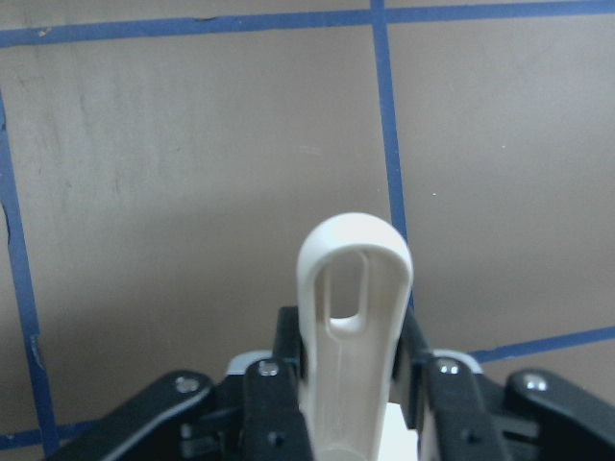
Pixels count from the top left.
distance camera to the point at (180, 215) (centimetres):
27.4
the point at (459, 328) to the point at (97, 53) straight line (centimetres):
28.8
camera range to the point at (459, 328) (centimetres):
29.9
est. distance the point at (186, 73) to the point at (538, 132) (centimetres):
23.7
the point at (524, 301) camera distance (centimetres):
30.6
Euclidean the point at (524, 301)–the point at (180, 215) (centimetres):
23.7
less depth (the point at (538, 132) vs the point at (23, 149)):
point at (23, 149)
